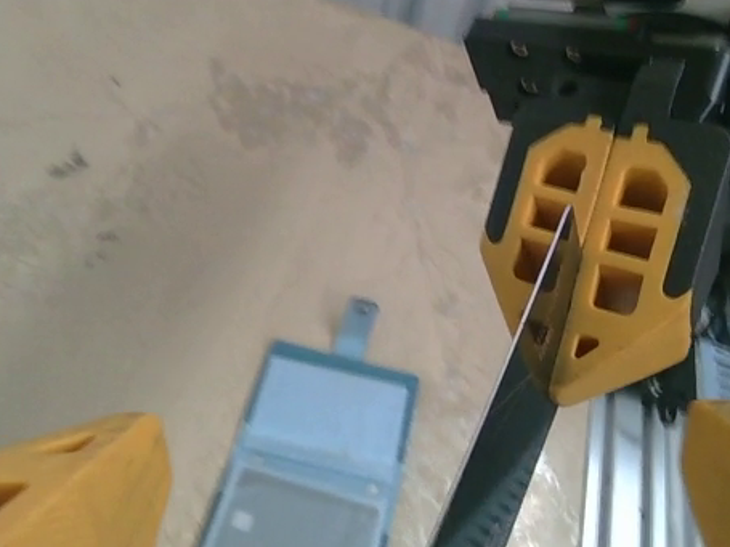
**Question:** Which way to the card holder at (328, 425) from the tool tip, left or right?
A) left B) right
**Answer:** A)

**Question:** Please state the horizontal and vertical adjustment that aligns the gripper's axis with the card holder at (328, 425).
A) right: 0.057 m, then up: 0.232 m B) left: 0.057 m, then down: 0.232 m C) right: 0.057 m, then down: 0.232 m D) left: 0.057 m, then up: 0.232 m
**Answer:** B)

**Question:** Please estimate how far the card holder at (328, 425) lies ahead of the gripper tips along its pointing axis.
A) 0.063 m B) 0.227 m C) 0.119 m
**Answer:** B)

